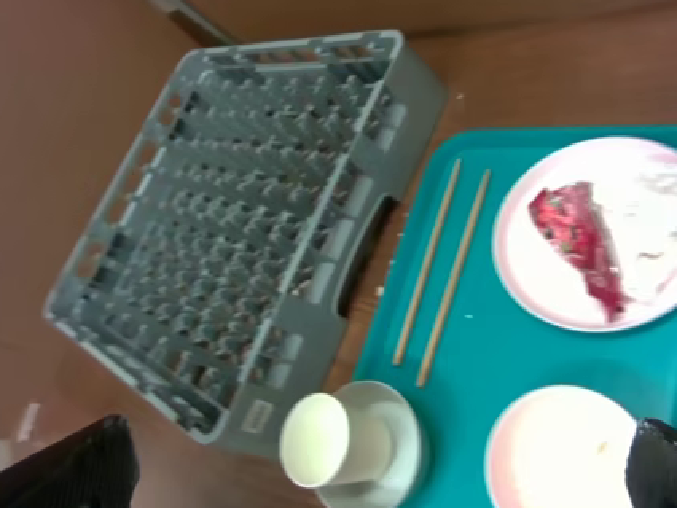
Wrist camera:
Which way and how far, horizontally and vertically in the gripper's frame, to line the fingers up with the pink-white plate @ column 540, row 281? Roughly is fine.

right: 15 centimeters and down: 15 centimeters

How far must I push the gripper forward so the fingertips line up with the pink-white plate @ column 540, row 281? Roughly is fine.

around 35 centimeters

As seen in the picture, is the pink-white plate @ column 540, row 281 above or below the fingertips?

above

